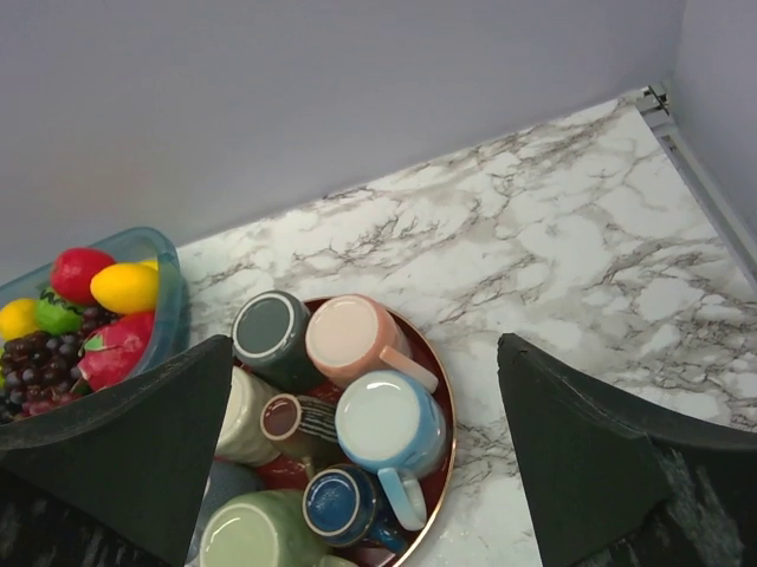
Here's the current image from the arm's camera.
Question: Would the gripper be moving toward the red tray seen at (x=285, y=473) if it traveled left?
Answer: Yes

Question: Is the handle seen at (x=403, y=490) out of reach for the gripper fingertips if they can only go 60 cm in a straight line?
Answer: No

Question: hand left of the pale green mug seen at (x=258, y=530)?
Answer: No

